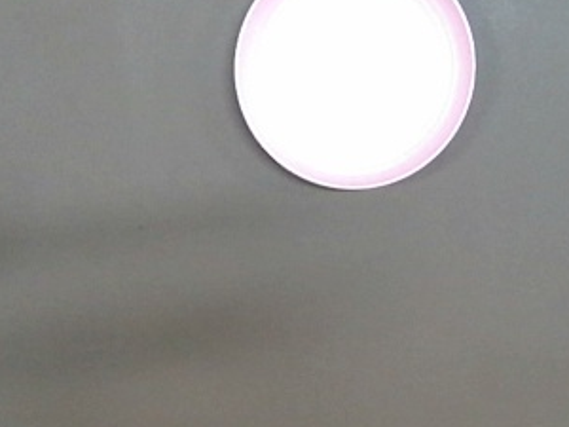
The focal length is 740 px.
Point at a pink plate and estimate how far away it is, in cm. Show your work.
Pixel: (355, 69)
Opposite edges: (234, 66), (475, 66)
Size in the image = 475 − 234 = 241 px
Real size ≈ 19.6 cm
Distance = focal length × real size ÷ size in the image = 740 × 19.6 ÷ 241 = 60.2 cm
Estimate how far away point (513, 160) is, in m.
0.620
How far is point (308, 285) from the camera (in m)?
0.642
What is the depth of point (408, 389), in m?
0.656
